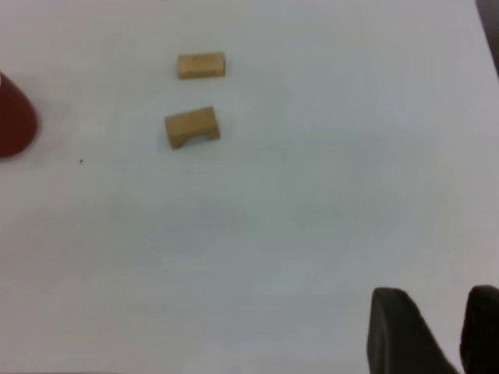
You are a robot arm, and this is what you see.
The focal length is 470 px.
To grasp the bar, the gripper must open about 0.035 m.
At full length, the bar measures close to 0.067 m.
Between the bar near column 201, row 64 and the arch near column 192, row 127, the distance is 0.130 m.
